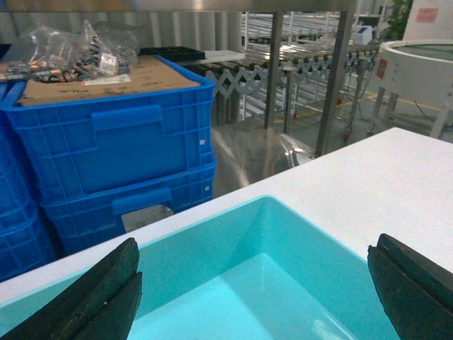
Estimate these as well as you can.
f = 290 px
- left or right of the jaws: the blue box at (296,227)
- right
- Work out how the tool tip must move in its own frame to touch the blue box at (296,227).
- right: 6.9 cm, then down: 15.8 cm, then forward: 19.4 cm
